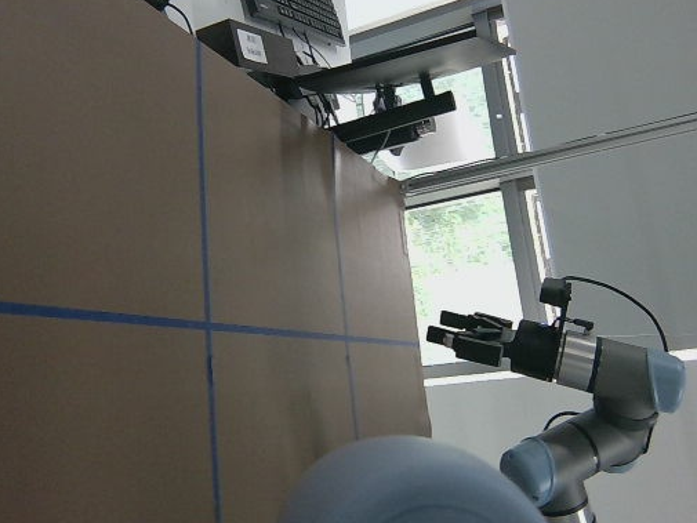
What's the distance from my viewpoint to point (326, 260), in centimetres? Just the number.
114
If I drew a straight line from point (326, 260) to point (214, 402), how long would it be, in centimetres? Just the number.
41
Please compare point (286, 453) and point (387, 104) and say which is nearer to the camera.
point (286, 453)
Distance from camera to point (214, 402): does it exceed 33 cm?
Yes
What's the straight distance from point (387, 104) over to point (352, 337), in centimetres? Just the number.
49
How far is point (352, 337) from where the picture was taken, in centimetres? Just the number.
118
